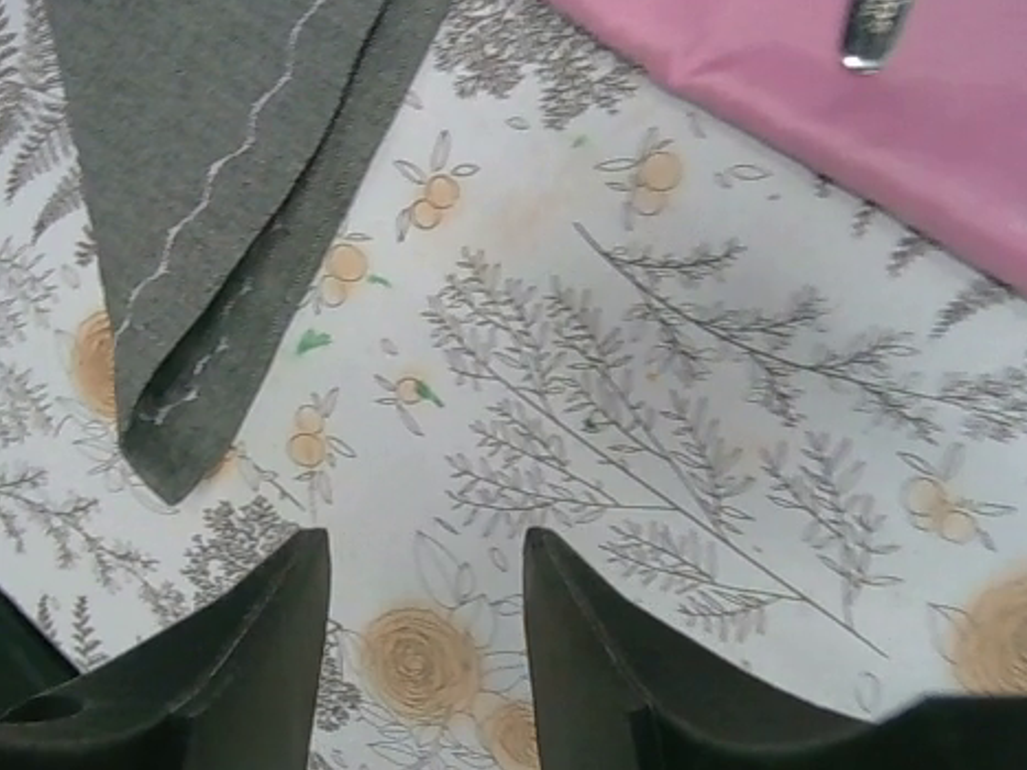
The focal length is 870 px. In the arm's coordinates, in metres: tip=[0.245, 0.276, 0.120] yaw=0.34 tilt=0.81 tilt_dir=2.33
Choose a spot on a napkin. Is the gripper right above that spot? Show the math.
Napkin: pixel (990, 135)
Where the gripper would land: (573, 454)
Error right in the image ≈ 0.095 m
Error up in the image ≈ 0.079 m
Image right, in the arm's axes = (cos(yaw), sin(yaw)) = (cos(0.34), sin(0.34)) = (0.943, 0.333)
Image up, in the arm's axes = (-sin(yaw), cos(yaw)) = (-0.333, 0.943)
Move = error right · image right + error up · image up = 0.095 · (0.943, 0.333) + 0.079 · (-0.333, 0.943) = (0.063, 0.106) m
New position = tip + move = (0.245, 0.276) + (0.063, 0.106) = (0.308, 0.382) m
Length of the move = √(0.063² + 0.106²) = 0.123 m
Lined up (within 0.02 m)? 0.123 ≥ 0.02, so no
